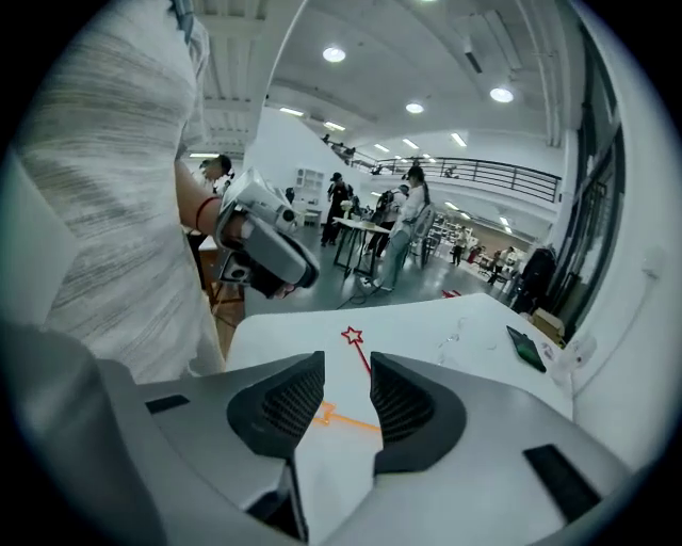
Checking: how far is the red star stick at column 356, row 340 from my camera right now? Tell me briefly.
About 30 centimetres.
Can you tell how far the orange star at column 322, row 414 is from the camera? Answer in a sentence.
It's 17 centimetres away.
Please tell me the depth of point column 477, row 189 as seen from the camera. Tell me briefly.
345 centimetres or so.
Depth to point column 398, row 139, please. Tell me briefly.
439 centimetres or so.
Can you measure point column 398, row 139 to the red star stick at column 356, row 340? Answer in a sentence.
It's about 651 centimetres.
